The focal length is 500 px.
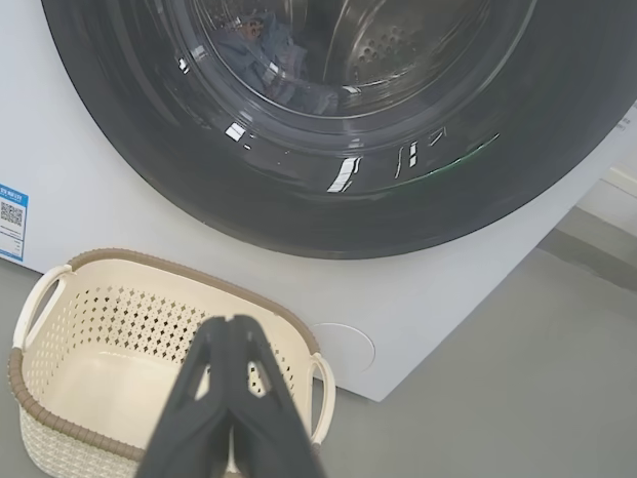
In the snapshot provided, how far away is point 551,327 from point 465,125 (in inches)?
31.77

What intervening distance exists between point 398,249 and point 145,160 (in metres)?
0.244

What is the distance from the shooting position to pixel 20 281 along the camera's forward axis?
1.878ft

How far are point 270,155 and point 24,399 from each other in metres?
0.290

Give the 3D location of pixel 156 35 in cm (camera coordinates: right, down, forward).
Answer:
(-13.5, -17.1, 40.3)

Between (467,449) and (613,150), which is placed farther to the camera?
(467,449)

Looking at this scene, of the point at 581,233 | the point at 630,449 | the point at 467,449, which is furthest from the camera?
the point at 581,233

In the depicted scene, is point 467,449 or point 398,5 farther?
point 467,449

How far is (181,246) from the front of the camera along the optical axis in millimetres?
536

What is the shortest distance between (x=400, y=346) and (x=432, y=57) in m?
0.328

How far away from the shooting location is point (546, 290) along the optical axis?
4.075 ft

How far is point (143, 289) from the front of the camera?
529mm

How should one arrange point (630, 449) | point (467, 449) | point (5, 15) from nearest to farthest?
1. point (5, 15)
2. point (467, 449)
3. point (630, 449)

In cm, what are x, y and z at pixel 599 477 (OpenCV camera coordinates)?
(42.2, 36.2, 80.8)

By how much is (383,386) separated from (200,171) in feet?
1.244

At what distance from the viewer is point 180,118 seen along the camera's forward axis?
426mm

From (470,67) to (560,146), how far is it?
3.76 inches

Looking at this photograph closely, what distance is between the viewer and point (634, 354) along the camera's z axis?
119.3 cm

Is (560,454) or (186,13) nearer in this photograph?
(186,13)

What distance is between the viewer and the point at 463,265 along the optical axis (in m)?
0.539

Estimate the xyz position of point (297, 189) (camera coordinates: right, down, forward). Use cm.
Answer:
(-1.9, -4.4, 45.7)

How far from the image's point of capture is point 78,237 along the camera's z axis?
53.3 centimetres

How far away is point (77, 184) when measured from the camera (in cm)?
49.2
